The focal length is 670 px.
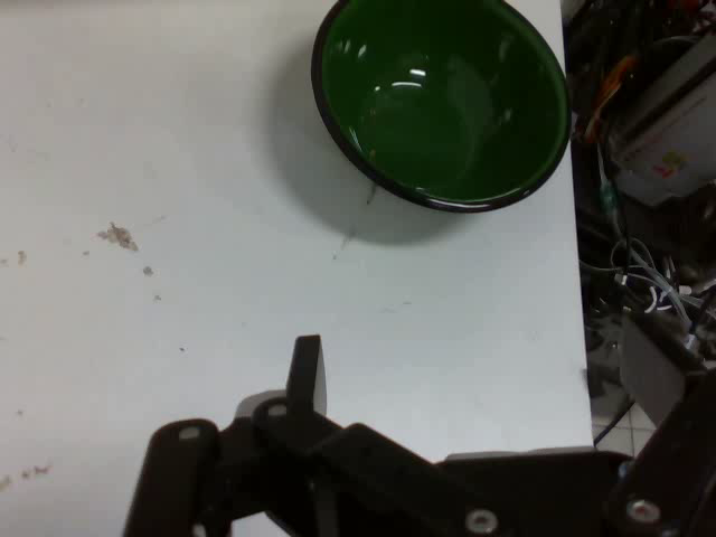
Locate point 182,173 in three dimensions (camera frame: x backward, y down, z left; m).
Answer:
(-0.373, -0.052, 0.097)

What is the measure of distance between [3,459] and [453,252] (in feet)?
0.836

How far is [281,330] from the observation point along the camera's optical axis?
35.8 cm

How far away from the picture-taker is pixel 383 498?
0.331 ft

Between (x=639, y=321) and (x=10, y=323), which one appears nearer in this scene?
(x=639, y=321)

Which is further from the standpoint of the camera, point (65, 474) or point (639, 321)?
point (65, 474)

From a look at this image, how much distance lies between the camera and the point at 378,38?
0.401 m

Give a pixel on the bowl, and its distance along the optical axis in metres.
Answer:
(442,99), 0.431 metres

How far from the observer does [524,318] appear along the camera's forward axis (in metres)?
0.402

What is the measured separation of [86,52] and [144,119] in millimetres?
51

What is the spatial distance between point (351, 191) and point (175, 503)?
0.305 metres

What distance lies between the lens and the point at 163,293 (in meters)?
0.348

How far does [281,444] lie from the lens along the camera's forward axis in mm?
123

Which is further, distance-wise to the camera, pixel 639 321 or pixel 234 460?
pixel 639 321

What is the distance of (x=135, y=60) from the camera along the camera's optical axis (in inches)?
15.35

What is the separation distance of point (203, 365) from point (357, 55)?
0.647 ft

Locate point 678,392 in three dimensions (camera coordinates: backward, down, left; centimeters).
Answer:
(-14.2, 2.6, -6.7)

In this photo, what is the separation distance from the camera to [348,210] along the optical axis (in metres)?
0.394
